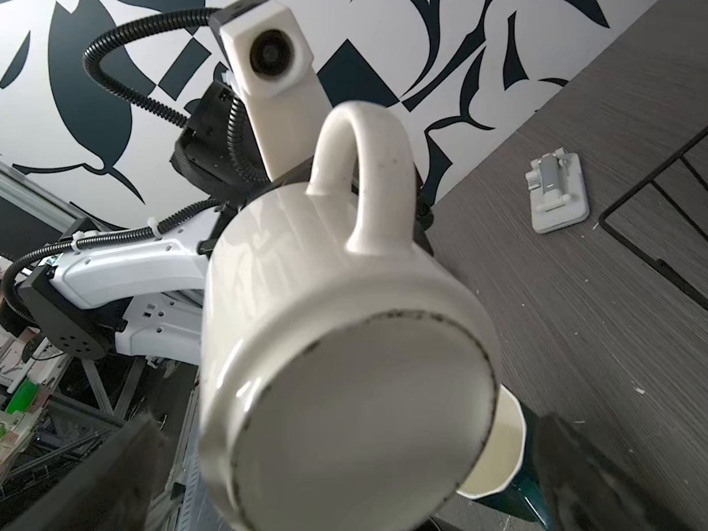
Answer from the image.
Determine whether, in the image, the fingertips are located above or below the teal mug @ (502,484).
Above.
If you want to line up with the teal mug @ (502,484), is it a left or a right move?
right
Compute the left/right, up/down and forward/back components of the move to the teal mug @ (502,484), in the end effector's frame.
0.109 m to the right, 0.191 m down and 0.098 m forward.
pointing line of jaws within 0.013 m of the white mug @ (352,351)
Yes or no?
No.
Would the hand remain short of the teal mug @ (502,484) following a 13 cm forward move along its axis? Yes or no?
No.
